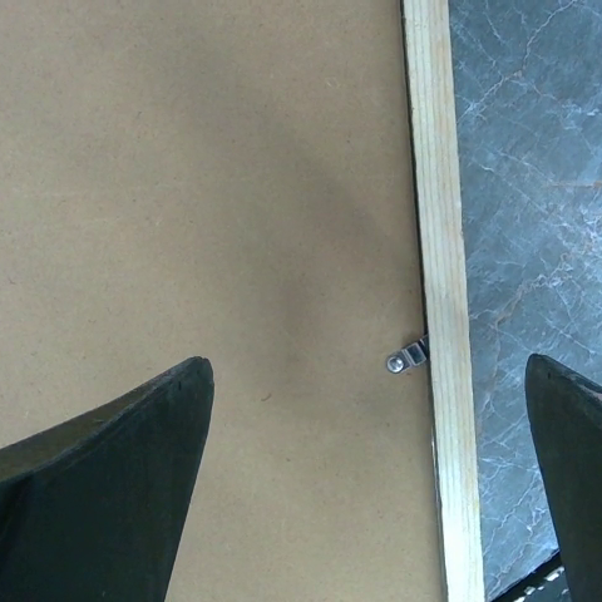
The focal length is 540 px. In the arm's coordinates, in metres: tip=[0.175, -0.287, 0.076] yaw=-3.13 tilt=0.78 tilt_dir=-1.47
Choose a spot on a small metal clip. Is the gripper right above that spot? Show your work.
Small metal clip: pixel (406, 360)
Where the gripper would land: (381, 335)
Error right in the image ≈ 0.010 m
Error up in the image ≈ -0.009 m
Image right, in the arm's axes = (cos(yaw), sin(yaw)) = (cos(-3.13), sin(-3.13)) = (-1.000, -0.012)
Image up, in the arm's axes = (-sin(yaw), cos(yaw)) = (0.012, -1.000)
Move = error right * image right + error up * image up = 0.010 * (-1.000, -0.012) + (-0.009) * (0.012, -1.000) = (-0.010, 0.009) m
New position = tip + move = (0.175, -0.287) + (-0.010, 0.009) = (0.165, -0.278) m
Distance to move = sqrt((-0.010)^2 + 0.009^2) = 0.013 m
Lined up (within 0.02 m)? 0.013 < 0.02, so yes
